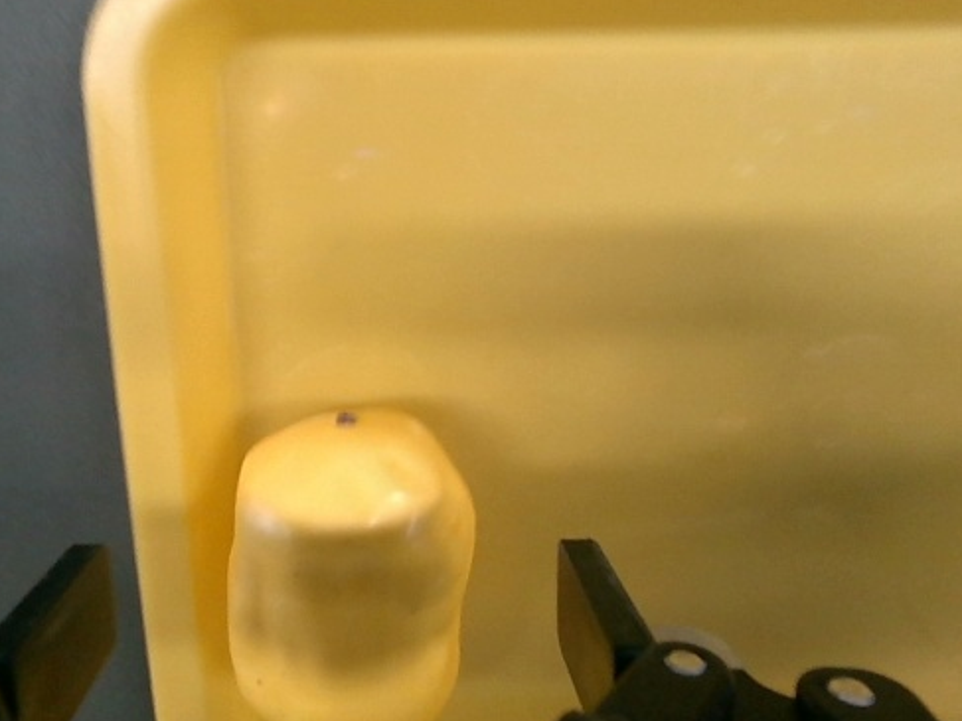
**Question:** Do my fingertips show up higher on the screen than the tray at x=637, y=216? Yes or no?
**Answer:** No

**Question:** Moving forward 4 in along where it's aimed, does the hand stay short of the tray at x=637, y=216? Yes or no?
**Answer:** No

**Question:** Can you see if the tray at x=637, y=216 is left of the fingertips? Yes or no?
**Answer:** No

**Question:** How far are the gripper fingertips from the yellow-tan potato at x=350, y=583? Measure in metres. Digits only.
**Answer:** 0.015

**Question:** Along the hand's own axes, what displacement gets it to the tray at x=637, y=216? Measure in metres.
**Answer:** 0.078 right, then 0.082 up, then 0.049 forward

